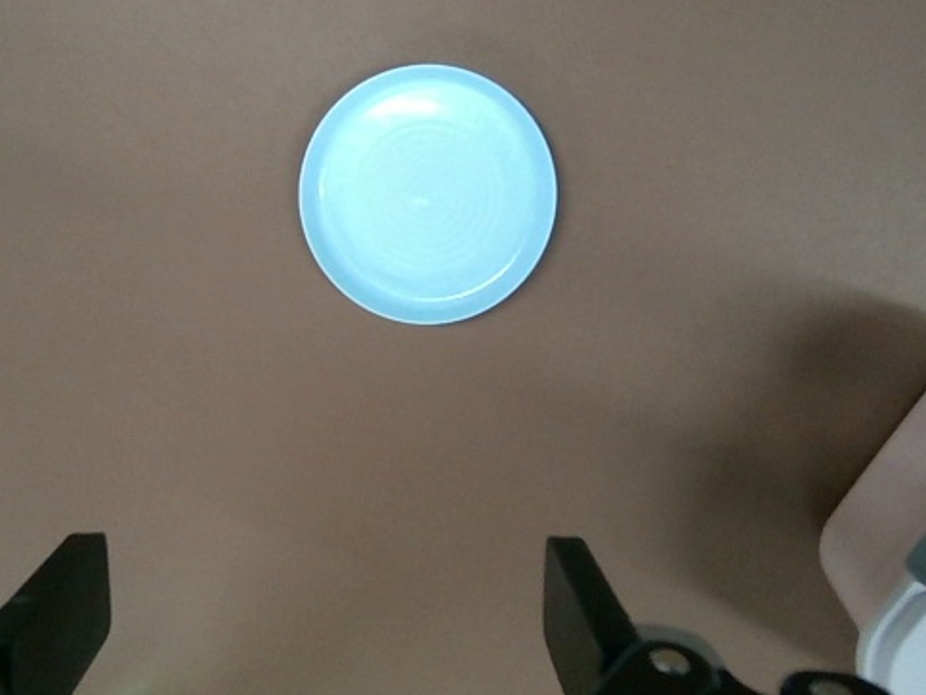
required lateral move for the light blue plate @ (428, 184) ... right
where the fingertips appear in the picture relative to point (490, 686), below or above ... above
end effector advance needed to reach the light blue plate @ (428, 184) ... 38.7 cm
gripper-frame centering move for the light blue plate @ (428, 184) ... right by 5.0 cm / up by 11.2 cm
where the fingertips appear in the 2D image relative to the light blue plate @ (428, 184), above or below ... below
